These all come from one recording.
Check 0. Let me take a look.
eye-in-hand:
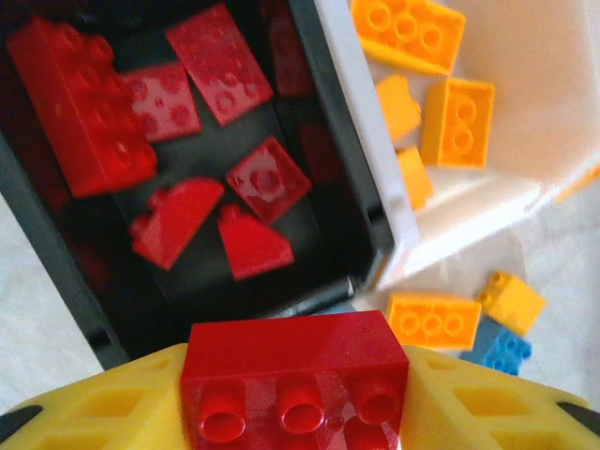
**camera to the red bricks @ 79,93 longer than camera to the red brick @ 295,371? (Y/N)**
Y.

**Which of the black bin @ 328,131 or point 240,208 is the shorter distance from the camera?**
black bin @ 328,131

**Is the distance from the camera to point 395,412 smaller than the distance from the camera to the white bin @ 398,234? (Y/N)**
Y.

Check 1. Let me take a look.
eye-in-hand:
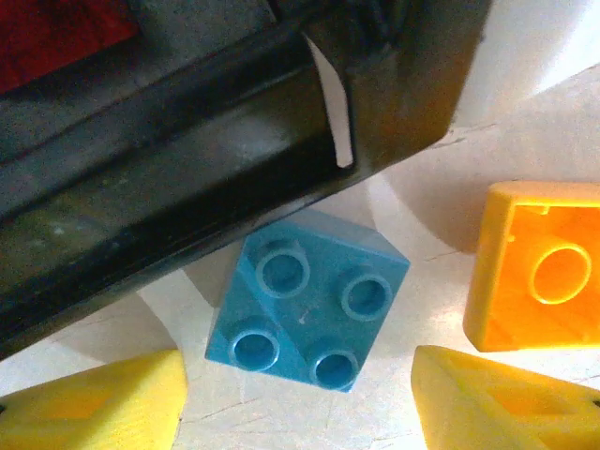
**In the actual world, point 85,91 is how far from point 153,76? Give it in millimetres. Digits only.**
13

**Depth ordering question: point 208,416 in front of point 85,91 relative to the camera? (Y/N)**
N.

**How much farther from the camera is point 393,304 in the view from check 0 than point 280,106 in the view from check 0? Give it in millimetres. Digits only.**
39

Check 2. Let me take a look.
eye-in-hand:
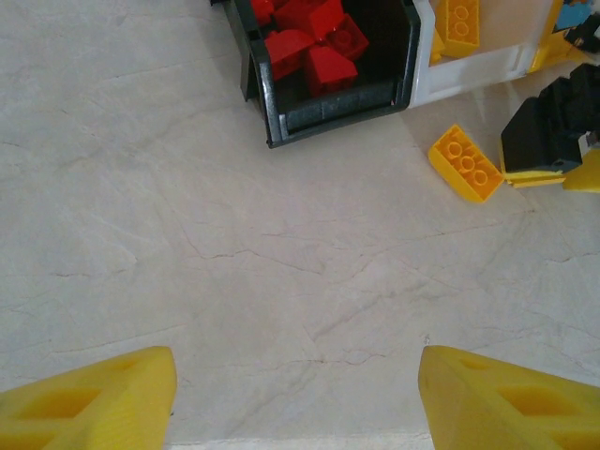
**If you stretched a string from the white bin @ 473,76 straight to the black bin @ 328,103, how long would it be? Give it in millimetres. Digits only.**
132

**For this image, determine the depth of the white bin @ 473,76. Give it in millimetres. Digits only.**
303

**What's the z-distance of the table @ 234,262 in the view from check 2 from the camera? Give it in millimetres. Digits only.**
283

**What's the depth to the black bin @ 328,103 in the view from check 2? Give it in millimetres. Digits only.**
270

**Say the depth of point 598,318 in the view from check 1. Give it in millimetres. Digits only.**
76

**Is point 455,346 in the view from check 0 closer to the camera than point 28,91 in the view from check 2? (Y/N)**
Y.

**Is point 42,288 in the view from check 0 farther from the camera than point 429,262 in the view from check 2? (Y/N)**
N.

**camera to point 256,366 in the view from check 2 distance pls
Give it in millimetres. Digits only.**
275

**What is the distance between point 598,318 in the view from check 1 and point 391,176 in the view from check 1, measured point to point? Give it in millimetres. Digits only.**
52

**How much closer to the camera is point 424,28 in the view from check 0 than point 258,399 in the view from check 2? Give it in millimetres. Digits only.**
77

